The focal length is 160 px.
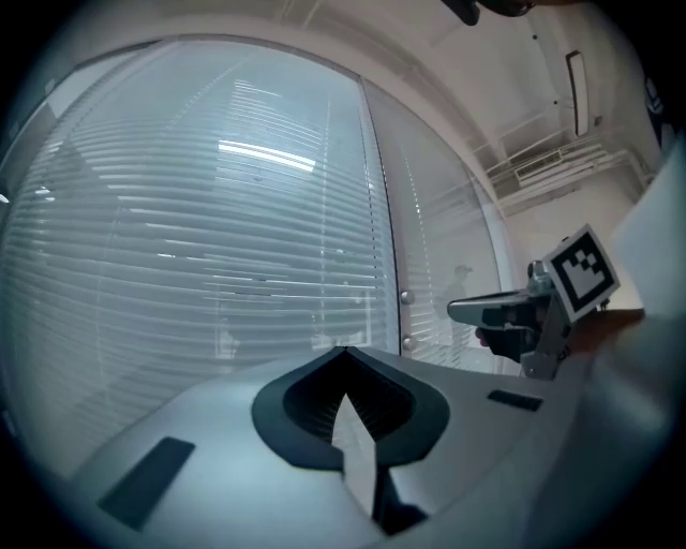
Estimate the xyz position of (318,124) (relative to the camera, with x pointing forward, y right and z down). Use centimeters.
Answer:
(33.3, -6.7, -38.7)

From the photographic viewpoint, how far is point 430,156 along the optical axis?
67.3 centimetres

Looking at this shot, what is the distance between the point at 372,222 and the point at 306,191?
0.508 ft

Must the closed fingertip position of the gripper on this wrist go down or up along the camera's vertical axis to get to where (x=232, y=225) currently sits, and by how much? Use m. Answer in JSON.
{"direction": "up", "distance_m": 0.124}

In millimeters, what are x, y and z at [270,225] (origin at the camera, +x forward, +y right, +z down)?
(239, -118, -75)

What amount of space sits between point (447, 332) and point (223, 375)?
0.535 metres

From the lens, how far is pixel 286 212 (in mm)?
256

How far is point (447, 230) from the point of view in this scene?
54.9 centimetres

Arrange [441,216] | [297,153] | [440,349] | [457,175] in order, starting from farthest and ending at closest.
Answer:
1. [457,175]
2. [441,216]
3. [440,349]
4. [297,153]

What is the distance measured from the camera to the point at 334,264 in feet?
0.925

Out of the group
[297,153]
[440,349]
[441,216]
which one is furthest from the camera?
[441,216]

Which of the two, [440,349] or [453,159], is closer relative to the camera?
[440,349]

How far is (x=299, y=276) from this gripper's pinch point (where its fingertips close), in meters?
0.166

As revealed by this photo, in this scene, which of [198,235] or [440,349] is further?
[440,349]

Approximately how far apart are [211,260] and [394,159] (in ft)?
1.910

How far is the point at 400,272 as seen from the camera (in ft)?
1.135

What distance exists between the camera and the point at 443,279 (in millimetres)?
456

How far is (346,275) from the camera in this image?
0.950ft

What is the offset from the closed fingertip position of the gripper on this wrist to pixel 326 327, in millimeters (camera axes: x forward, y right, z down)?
(143, -37, 36)

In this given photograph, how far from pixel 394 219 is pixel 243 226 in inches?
12.83

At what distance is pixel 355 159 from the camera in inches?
14.44

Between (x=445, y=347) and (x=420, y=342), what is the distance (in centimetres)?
13.2

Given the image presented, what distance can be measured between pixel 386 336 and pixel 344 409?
0.156m

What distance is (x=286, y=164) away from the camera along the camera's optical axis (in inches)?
10.63

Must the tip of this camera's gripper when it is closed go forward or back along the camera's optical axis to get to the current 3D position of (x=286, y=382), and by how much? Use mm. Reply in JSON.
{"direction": "back", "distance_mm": 45}

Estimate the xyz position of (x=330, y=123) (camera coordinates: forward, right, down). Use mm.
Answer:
(356, -39, -415)

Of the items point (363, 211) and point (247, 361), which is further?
point (363, 211)
